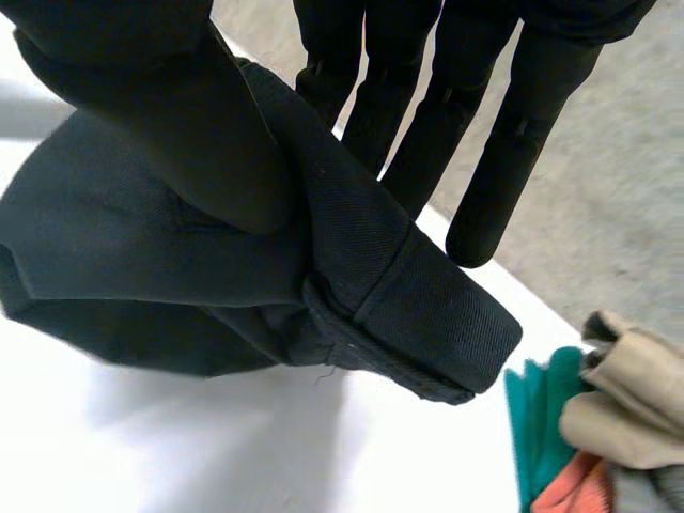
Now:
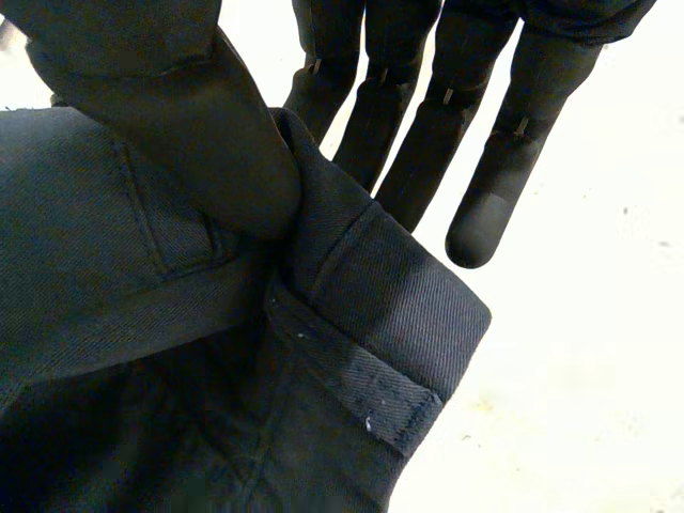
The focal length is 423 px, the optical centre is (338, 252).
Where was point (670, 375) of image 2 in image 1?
out of view
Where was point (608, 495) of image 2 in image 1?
out of view
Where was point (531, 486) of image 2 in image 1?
out of view
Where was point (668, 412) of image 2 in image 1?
out of view
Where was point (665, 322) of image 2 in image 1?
out of view
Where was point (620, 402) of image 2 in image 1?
out of view
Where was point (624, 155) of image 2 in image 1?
out of view
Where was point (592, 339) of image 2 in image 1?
out of view
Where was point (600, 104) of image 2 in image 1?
out of view
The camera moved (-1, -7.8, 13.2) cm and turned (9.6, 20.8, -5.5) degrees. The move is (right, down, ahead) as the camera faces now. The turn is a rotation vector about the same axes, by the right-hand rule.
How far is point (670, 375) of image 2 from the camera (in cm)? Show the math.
Same point in image 1: out of view, so can't triangulate
Depth ≈ 49.0 cm
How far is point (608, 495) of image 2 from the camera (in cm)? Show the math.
Same point in image 1: out of view, so can't triangulate
Depth ≈ 50.8 cm
